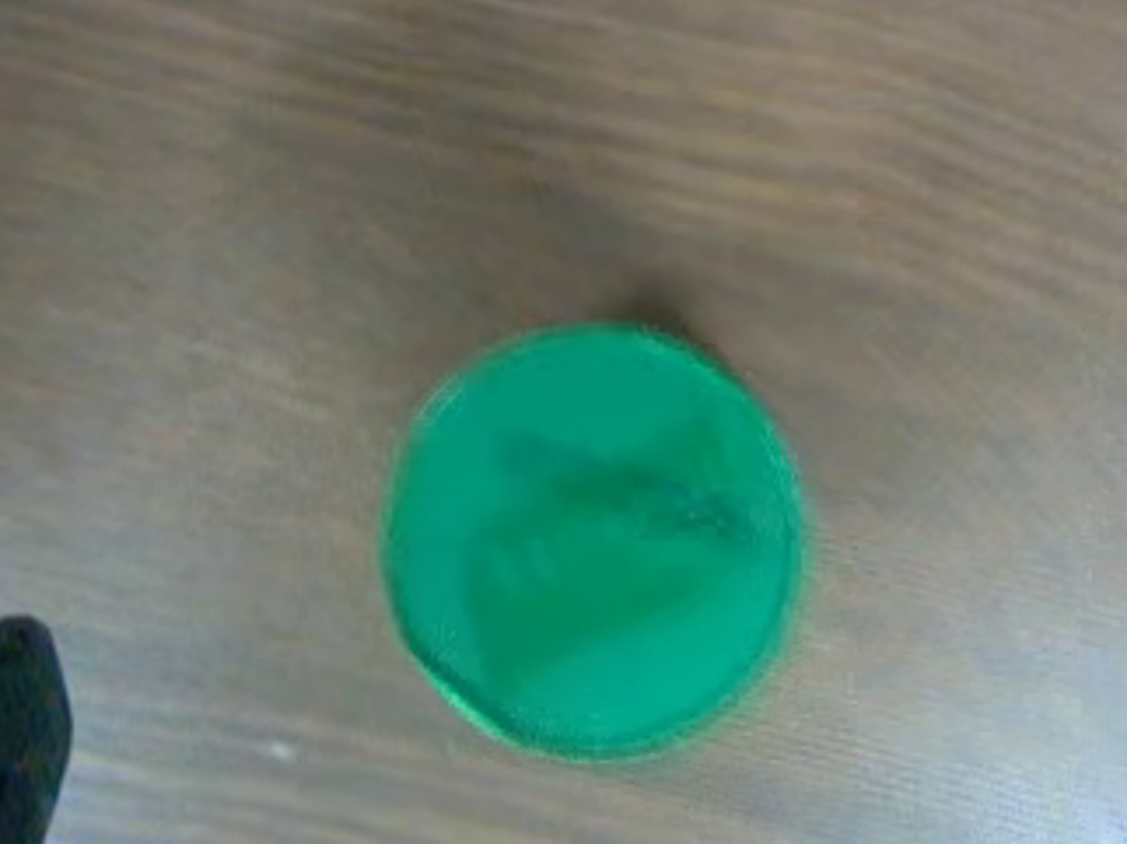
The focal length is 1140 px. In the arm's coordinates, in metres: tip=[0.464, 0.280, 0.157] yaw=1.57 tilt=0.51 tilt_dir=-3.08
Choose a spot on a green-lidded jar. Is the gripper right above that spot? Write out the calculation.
Green-lidded jar: pixel (600, 513)
Spot straight below the gripper: (643, 541)
Offset right in the image ≈ -0.006 m
Offset up in the image ≈ 0.004 m
Image right, in the arm's axes = (cos(yaw), sin(yaw)) = (cos(1.57), sin(1.57)) = (0.001, 1.000)
Image up, in the arm's axes = (-sin(yaw), cos(yaw)) = (-1.000, 0.001)
Move = offset right × image right + offset up × image up = -0.006 × (0.001, 1.000) + 0.004 × (-1.000, 0.001) = (-0.004, -0.006) m
Goal = tip + move = (0.464, 0.280) + (-0.004, -0.006) = (0.460, 0.274) m
Length of the move = √((-0.004)² + (-0.006)²) = 0.007 m
Lined up (within 0.02 m)? 0.007 < 0.02, so yes
